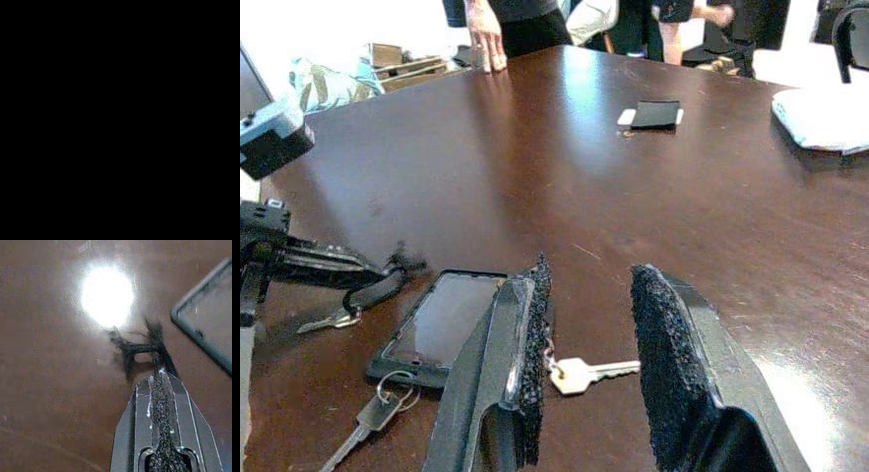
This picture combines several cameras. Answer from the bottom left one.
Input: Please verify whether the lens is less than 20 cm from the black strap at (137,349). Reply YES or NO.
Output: YES
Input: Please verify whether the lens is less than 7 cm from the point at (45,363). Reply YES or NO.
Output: NO
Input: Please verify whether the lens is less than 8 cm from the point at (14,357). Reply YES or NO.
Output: NO
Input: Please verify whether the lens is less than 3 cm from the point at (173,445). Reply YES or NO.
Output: NO
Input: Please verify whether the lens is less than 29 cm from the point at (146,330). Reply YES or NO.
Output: YES
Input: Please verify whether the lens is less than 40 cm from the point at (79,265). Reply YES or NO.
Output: YES
